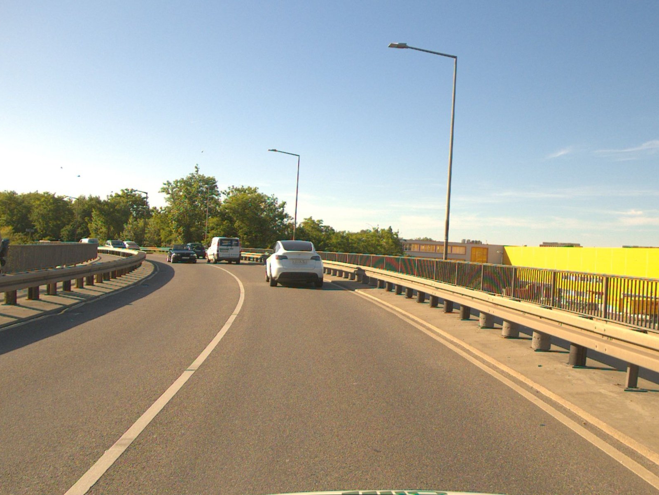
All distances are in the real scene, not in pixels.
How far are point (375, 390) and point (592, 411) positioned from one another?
217 cm

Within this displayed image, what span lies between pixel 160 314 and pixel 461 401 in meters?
9.04

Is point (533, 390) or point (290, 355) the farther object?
point (290, 355)

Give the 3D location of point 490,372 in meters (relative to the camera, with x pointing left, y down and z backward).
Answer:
(-2.02, 1.49, -8.28)

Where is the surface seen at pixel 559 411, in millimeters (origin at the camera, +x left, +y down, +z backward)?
(-2165, 1478, -6193)

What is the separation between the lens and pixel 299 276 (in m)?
23.1

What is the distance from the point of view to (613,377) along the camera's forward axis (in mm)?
7378

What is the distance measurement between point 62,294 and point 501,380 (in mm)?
13086

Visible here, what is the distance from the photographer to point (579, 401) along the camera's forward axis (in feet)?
21.0

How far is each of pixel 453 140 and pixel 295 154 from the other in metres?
30.4

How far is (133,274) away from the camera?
28613mm

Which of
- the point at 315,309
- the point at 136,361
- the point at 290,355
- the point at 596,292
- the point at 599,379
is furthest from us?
the point at 315,309

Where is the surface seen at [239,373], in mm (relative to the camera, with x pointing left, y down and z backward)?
(1071, 1424, -7957)

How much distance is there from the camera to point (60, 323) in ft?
41.9

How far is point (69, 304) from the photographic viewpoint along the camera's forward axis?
1572 centimetres

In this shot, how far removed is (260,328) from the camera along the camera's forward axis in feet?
39.6

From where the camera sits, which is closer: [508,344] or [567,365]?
[567,365]

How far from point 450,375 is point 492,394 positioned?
1098 millimetres

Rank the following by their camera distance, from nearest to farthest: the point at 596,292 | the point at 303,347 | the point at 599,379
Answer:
the point at 599,379, the point at 303,347, the point at 596,292

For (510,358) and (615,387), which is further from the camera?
(510,358)

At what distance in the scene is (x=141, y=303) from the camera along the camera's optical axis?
1681 centimetres

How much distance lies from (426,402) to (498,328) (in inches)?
222

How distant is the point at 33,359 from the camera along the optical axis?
28.8 ft
